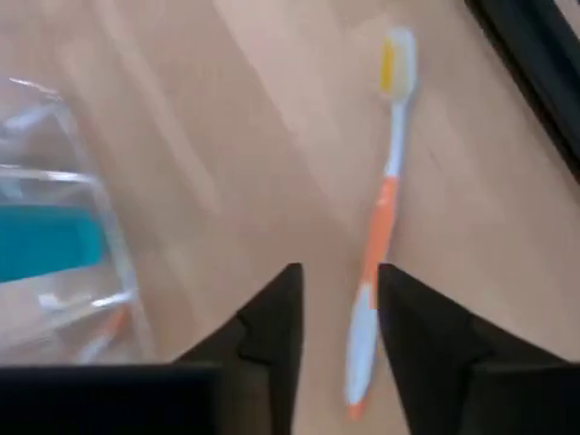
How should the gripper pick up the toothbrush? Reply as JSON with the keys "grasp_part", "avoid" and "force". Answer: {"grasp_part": "middle of the handle", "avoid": "bristles", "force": "gentle but firm"}
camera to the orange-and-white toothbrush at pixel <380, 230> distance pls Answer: 0.187 meters from the camera.
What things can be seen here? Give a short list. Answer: toothbrush, pale see-through container, teal object, black gripper fingers, black object in the top right corner
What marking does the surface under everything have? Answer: faint, pale diagonal streaks
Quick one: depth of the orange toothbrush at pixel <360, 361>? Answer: Close to 0.193 meters.
